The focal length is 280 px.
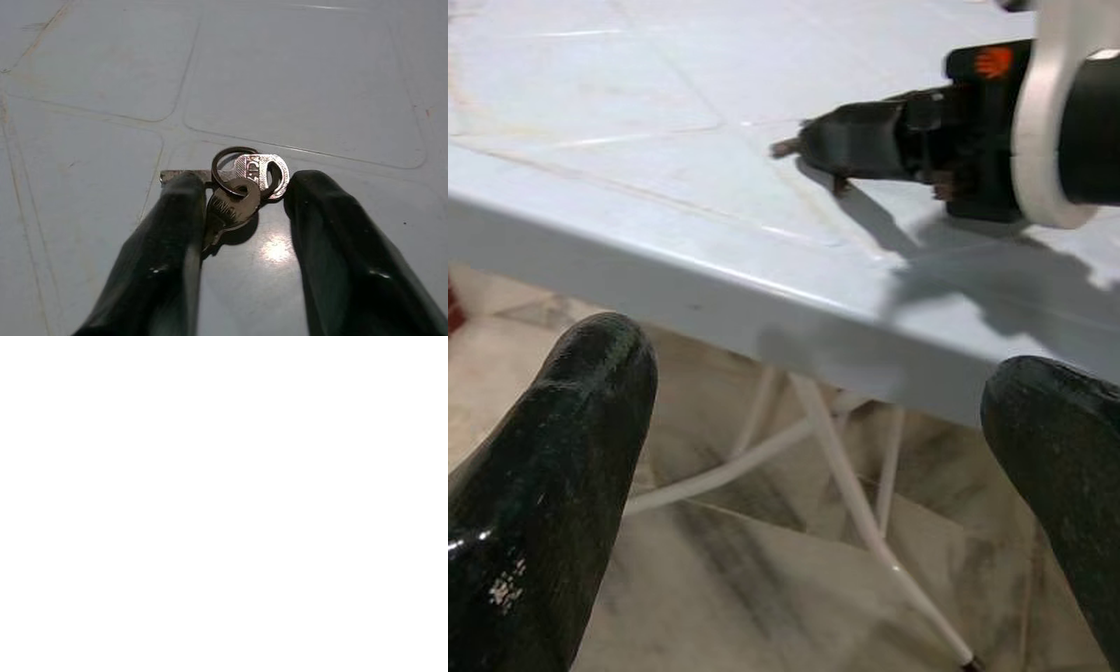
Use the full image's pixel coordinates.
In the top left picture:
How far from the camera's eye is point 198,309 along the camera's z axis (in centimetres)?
8.7

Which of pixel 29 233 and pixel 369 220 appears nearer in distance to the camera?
pixel 369 220

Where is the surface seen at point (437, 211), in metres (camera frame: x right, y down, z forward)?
(0.076, 0.017, 0.100)

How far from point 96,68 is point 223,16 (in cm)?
8.2

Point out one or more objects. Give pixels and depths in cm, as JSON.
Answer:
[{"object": "keys", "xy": [242, 183], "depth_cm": 10.5}]

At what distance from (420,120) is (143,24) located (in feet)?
0.533

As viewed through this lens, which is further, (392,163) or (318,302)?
(392,163)

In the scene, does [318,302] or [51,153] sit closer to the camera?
[318,302]

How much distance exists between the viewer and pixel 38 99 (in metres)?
0.149

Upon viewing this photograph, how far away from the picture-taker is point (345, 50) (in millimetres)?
151

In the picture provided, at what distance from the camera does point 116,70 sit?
0.512 feet

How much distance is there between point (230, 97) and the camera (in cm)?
13.8

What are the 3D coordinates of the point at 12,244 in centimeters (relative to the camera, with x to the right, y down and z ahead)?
(-7.8, 3.0, 10.5)

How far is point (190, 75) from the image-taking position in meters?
0.149

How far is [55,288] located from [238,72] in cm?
12.1

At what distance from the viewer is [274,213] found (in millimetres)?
107

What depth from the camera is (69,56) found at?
0.167m

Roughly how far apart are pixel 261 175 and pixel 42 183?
90mm
